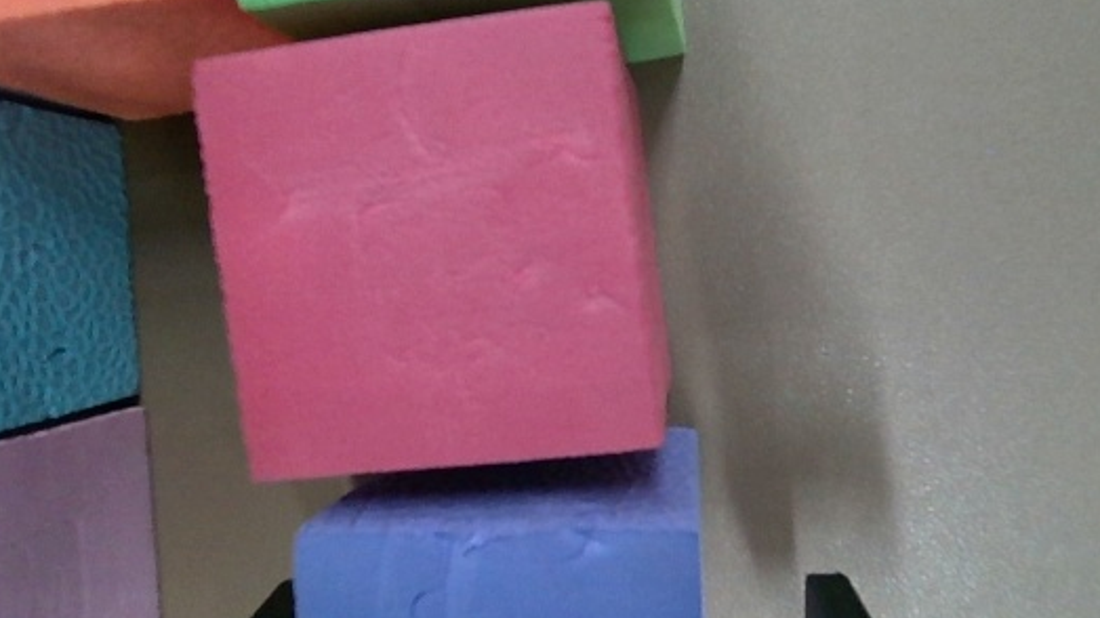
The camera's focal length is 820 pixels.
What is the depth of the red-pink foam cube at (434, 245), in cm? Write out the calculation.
Real size ~ 5.8 cm
Endpoints: (406, 27), (462, 463)
Apparent size = sqrt((462 - 406)**2 + (463 - 27)**2) = 440 px
Depth = focal length * real size / apparent size = 820 * 5.8 / 440 = 10.8 cm
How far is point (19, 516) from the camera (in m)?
0.14
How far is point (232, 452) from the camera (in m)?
0.18
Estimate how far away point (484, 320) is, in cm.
10.8
